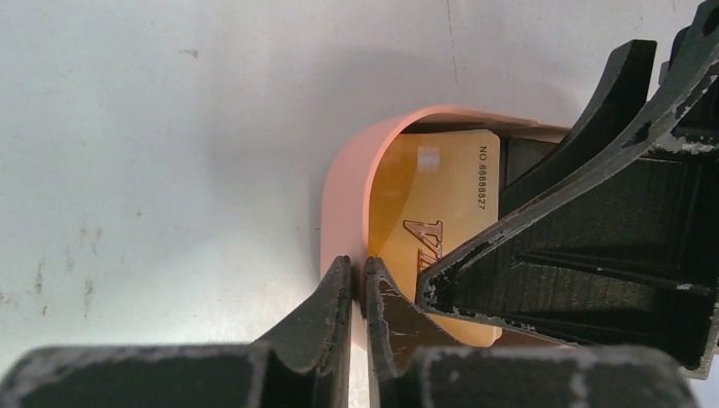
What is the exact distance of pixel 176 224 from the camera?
15.4 centimetres

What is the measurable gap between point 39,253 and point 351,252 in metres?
0.096

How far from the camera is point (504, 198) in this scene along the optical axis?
0.589 ft

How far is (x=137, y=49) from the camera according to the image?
14.7cm

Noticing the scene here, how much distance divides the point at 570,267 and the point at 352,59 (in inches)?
4.64

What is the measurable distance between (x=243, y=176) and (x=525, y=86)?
0.162 m

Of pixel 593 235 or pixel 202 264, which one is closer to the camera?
pixel 593 235

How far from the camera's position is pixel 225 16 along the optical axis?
16.1 centimetres

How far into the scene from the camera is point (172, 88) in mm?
152

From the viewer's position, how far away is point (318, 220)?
181 mm

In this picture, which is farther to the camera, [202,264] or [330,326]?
[202,264]

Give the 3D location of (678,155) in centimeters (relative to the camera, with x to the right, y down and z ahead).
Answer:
(8.5, -1.3, 11.6)

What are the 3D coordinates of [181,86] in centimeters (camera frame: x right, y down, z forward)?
(-6.2, -4.1, 15.4)

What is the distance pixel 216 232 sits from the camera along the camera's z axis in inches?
6.34

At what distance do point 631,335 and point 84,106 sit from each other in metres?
0.181

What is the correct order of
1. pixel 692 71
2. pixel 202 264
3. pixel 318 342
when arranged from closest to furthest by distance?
pixel 318 342
pixel 692 71
pixel 202 264

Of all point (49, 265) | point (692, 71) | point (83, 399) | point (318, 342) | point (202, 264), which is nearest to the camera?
point (83, 399)

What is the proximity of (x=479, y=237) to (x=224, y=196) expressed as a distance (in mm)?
91

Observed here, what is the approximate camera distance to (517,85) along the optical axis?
236 mm

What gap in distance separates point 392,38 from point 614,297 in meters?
0.136

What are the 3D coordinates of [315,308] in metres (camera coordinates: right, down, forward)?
(-0.010, 0.023, 0.097)

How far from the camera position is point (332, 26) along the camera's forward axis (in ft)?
0.596
